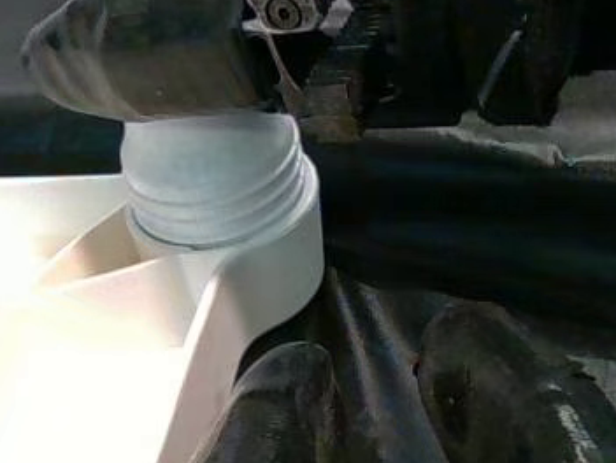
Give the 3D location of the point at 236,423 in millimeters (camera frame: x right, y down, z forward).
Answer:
(-8, 21, 76)

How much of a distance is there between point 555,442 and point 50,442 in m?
0.143

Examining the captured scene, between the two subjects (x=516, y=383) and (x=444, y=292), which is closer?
(x=516, y=383)

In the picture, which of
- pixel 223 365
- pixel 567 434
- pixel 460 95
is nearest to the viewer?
pixel 567 434

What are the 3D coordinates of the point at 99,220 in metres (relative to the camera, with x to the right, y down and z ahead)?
(-0.059, -0.003, 0.203)

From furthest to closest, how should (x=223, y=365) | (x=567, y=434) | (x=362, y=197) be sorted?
(x=362, y=197) > (x=223, y=365) > (x=567, y=434)

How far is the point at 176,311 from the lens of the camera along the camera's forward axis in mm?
189

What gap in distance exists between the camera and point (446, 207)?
0.223m

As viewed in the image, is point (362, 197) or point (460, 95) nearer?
point (460, 95)

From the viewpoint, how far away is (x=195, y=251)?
0.184 meters

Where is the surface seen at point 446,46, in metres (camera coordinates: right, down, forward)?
(0.022, -0.030, 0.117)

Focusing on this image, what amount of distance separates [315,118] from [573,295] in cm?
11.4

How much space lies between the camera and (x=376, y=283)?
221 millimetres

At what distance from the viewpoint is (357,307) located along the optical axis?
20.6cm

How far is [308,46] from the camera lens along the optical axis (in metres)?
0.122

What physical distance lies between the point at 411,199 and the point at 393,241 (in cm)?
1.5

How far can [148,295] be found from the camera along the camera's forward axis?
0.615 feet

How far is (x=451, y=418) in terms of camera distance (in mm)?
90

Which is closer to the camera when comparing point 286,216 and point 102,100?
point 102,100

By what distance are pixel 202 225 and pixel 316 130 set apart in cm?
6.6

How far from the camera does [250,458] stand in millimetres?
68

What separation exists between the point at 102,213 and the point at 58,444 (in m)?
0.065

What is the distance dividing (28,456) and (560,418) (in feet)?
0.473
